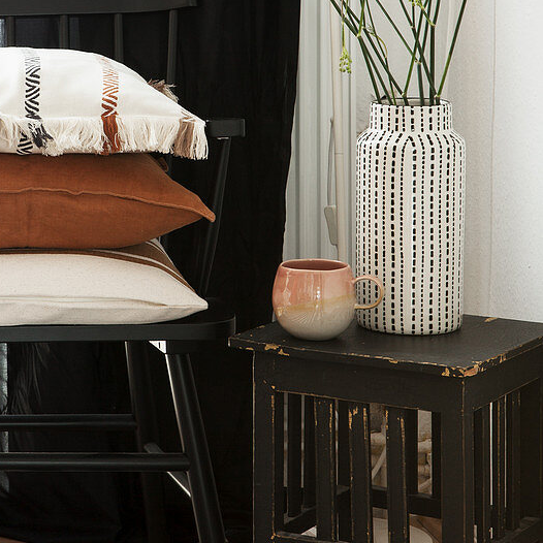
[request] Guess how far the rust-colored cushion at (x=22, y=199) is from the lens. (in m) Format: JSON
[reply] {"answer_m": 1.99}
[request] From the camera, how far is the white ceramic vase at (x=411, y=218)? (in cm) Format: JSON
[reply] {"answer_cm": 191}
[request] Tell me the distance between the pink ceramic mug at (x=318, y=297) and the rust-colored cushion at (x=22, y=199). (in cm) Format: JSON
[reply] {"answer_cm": 40}
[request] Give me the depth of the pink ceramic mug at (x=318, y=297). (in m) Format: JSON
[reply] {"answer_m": 1.87}
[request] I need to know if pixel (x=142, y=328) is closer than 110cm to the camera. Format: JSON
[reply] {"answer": false}
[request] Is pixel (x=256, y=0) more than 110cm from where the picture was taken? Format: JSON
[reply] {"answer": true}
